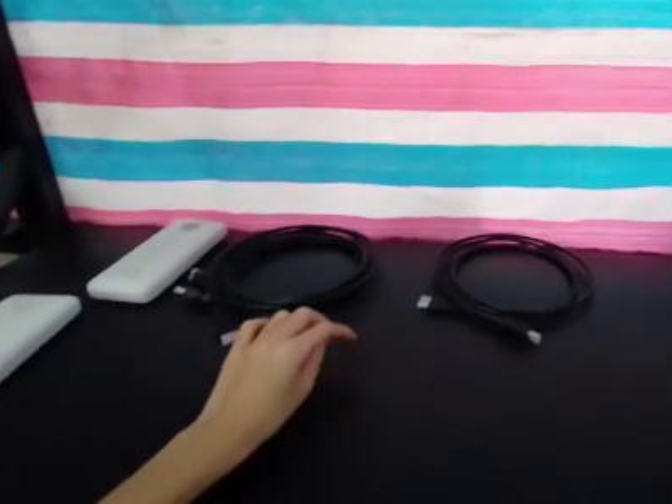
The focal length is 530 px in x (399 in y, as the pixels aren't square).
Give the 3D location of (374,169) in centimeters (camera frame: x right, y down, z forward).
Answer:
(4.1, -12.1, 64.9)

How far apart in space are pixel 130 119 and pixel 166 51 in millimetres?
122

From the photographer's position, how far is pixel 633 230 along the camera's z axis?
0.60 m

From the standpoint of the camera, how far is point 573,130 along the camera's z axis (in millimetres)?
540

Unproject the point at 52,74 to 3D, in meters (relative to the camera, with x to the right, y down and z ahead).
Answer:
(-0.326, -0.269, 0.663)

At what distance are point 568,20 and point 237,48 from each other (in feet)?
1.17

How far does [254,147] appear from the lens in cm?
66.3

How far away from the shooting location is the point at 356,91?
57.1cm

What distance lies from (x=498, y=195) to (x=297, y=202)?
0.819 feet

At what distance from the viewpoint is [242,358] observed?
475 mm

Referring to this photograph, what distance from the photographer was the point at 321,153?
65.0 cm

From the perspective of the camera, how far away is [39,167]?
2.470 ft

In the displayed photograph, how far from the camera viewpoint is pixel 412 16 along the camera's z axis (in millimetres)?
478

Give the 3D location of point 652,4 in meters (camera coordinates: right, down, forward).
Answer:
(0.298, -0.298, 0.403)

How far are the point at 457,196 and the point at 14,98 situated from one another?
0.53 metres

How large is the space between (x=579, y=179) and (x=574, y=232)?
0.09 meters

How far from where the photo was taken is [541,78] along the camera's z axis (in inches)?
19.70

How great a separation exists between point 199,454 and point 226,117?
1.354 ft
